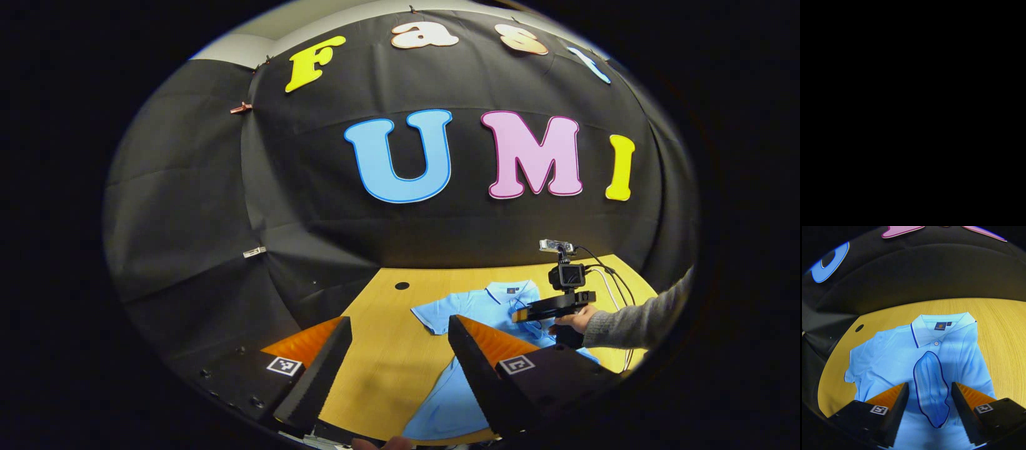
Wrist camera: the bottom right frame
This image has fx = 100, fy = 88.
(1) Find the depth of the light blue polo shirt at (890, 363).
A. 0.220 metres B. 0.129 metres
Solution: A
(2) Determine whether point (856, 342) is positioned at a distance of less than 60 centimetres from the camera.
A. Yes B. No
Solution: A
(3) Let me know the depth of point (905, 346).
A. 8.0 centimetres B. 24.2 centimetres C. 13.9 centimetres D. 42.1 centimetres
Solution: B
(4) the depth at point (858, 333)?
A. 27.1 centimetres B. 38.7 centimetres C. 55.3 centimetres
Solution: B
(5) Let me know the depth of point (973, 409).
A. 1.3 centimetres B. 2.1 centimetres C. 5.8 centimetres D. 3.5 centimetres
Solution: C
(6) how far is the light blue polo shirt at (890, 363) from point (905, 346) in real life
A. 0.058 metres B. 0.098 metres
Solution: A
